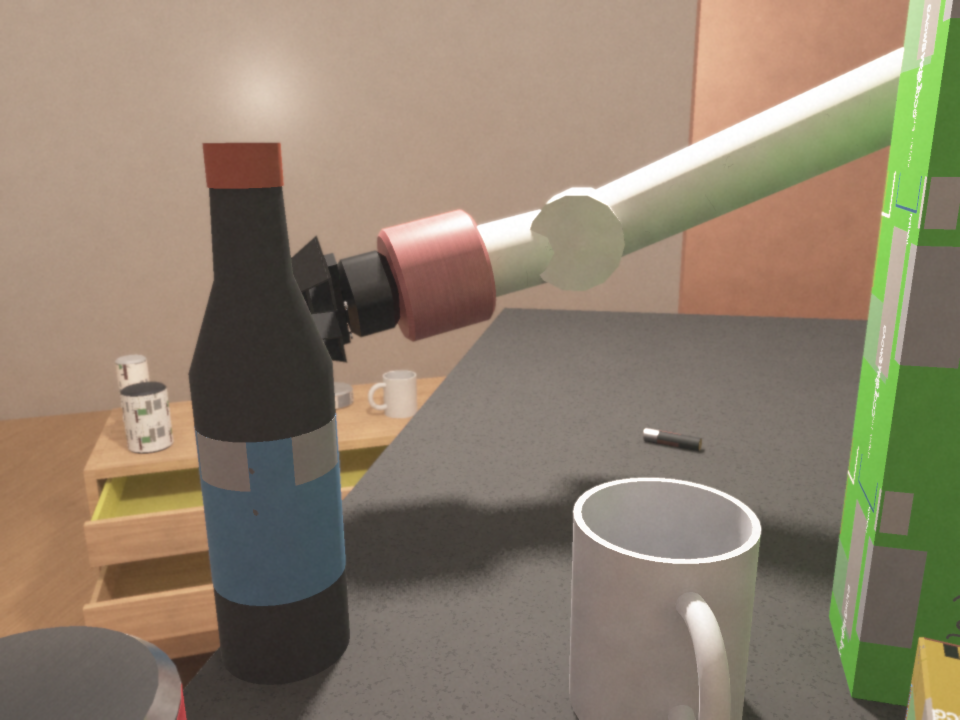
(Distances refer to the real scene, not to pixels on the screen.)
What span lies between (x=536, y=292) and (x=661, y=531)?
9.920 ft

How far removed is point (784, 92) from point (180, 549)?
59.96 inches

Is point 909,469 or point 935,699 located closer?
point 935,699

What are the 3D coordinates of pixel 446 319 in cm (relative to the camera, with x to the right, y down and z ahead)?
(-2.0, -2.4, 45.9)

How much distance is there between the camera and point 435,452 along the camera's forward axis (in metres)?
0.595

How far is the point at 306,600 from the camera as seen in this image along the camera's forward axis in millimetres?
336

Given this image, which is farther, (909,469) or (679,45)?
(679,45)

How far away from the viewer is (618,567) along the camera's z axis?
283 mm

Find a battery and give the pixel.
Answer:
[672,439]

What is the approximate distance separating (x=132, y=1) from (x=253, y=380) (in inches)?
112.41

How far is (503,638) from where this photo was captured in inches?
14.62

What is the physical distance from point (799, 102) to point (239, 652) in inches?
15.71

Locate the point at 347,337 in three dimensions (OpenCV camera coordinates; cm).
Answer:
(-8.5, -1.4, 49.6)

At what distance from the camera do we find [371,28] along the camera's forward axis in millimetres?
2874

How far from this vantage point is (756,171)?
1.416 feet

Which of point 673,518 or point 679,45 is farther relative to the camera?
point 679,45

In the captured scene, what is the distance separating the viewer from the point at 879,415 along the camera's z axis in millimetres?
313

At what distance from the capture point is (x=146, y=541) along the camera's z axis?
1152 millimetres
